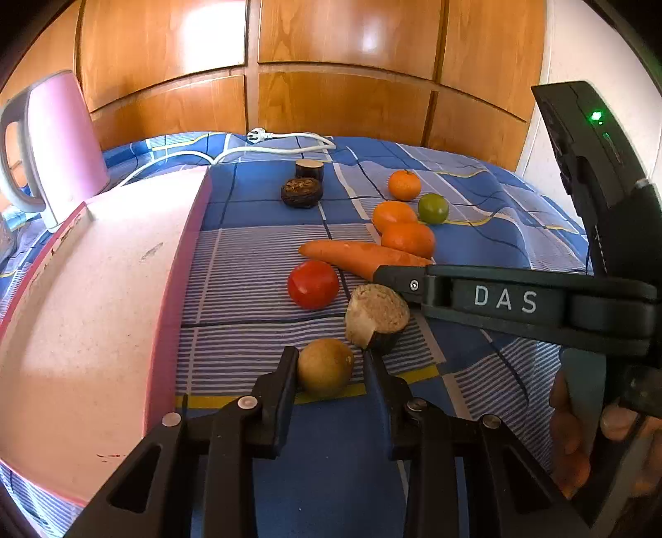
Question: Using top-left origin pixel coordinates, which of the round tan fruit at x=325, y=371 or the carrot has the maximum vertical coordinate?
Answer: The round tan fruit

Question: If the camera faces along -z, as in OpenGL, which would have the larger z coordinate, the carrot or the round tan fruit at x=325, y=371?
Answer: The round tan fruit

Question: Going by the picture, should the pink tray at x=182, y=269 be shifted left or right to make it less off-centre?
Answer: Right

